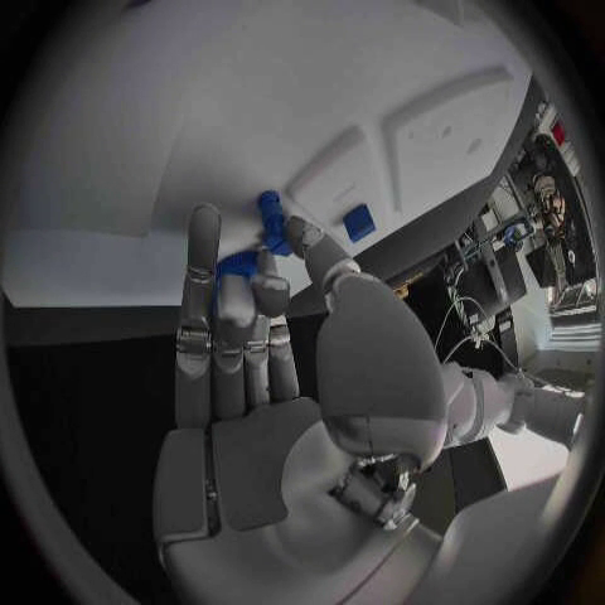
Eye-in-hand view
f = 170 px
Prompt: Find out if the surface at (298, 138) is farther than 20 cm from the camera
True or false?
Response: False

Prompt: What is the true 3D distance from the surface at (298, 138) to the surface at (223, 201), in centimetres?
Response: About 5 cm.

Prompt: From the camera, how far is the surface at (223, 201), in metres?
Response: Roughly 0.09 m from the viewpoint.

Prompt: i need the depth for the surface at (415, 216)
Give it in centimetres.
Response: The depth is 18 cm.

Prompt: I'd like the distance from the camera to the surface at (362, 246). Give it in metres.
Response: Estimated at 0.21 m.

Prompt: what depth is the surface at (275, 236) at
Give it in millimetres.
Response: It's 96 mm away.

